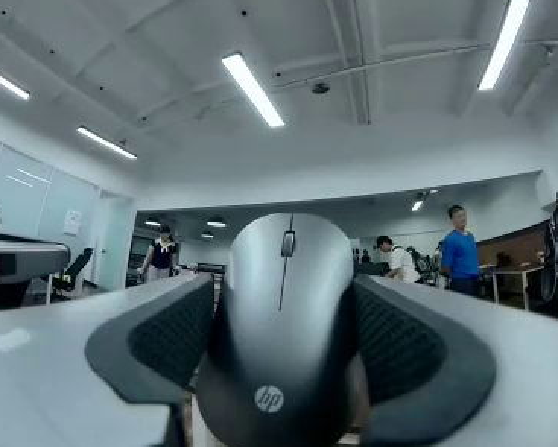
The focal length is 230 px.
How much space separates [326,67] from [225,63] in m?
1.613

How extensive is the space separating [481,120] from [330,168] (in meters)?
2.743

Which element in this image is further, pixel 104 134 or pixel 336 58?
pixel 104 134

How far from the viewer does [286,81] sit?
9.682 ft

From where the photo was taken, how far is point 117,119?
3722mm

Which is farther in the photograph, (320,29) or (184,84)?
(184,84)

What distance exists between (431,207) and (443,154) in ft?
8.735

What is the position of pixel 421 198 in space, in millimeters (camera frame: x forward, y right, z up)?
(5301, 3649, 493)

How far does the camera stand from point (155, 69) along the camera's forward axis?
2.573 metres

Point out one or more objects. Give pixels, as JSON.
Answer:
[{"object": "mouse", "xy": [288, 329]}]

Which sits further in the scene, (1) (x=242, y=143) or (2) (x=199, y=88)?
(1) (x=242, y=143)

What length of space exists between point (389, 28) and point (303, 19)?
1.042 meters

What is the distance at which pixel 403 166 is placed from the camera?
3.245 meters

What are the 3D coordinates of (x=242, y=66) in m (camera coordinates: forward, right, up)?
(1.759, -0.353, 1.425)

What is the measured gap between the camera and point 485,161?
2724 mm

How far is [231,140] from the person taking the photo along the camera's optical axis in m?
4.504

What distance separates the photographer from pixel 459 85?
8.142 feet

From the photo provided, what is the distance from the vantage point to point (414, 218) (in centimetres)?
535.5
